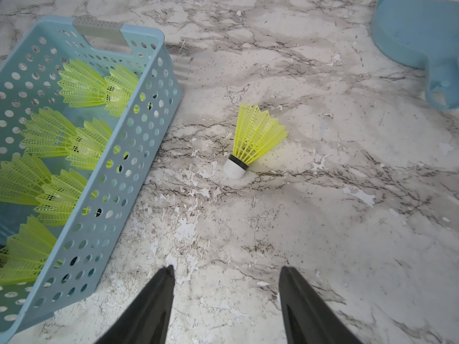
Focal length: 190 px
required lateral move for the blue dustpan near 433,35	right
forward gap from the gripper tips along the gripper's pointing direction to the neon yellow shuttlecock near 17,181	5.3 inches
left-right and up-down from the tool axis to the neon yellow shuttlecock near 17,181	9.6 inches left and 1.0 inches down
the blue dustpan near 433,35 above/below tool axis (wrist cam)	4.9 inches up
